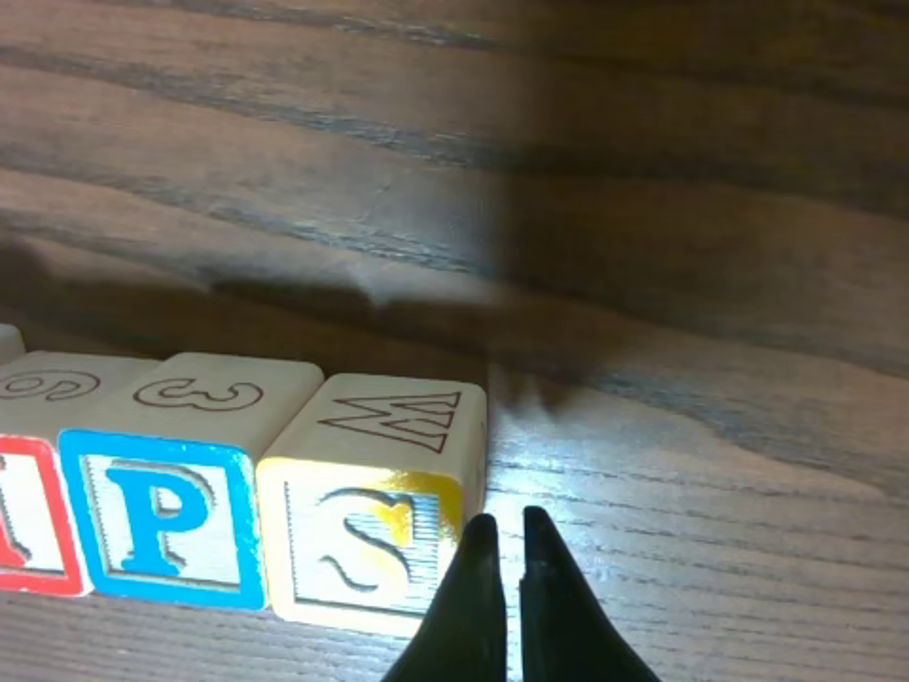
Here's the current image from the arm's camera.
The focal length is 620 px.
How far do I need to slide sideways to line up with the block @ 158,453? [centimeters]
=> left: 5 centimeters
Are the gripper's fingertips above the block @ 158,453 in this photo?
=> no
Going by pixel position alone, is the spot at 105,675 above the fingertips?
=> no
